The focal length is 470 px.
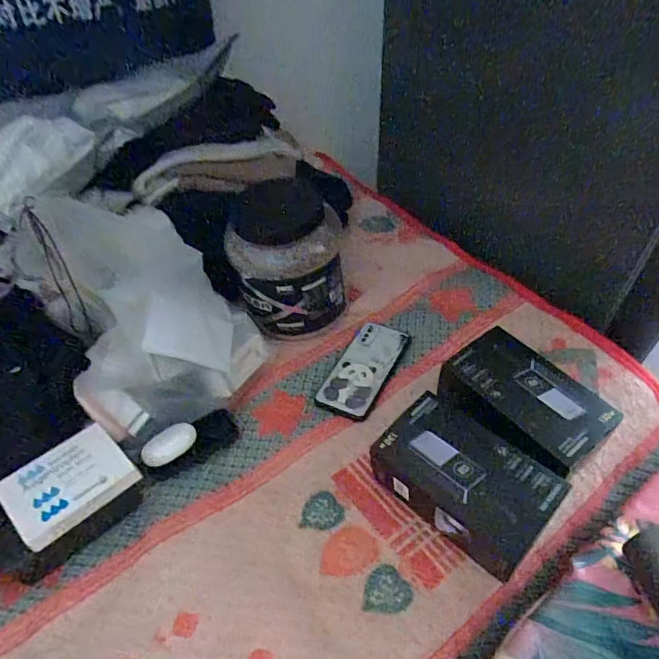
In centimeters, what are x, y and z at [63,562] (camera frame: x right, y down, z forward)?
(-28.0, 25.0, 50.2)

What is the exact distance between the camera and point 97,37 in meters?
0.624

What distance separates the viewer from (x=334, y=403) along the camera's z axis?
0.614 meters

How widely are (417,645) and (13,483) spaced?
1.431 ft

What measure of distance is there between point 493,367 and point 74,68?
23.99 inches

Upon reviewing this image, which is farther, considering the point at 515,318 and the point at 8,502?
the point at 515,318

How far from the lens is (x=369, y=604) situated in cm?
43.7

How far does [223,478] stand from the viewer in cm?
55.7

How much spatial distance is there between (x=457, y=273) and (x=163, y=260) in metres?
0.451

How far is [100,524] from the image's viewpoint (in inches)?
20.85

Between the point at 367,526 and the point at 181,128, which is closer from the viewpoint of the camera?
the point at 367,526

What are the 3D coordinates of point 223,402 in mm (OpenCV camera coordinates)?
(-132, 95, 603)

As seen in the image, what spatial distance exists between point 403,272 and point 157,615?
60.5 centimetres

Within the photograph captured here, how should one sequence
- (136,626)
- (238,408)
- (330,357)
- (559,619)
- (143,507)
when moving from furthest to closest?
(330,357), (238,408), (143,507), (136,626), (559,619)

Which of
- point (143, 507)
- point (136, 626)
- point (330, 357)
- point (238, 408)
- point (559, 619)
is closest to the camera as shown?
point (559, 619)

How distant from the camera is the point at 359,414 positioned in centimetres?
60.5

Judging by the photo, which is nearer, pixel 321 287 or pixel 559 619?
pixel 559 619

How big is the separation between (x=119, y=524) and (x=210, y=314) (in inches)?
10.79

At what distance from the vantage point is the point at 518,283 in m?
0.746

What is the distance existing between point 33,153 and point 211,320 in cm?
27.6

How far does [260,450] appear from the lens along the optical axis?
582mm

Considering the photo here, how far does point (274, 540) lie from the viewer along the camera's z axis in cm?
49.4

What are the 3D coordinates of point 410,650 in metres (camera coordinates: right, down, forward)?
(0.077, 0.304, 0.413)
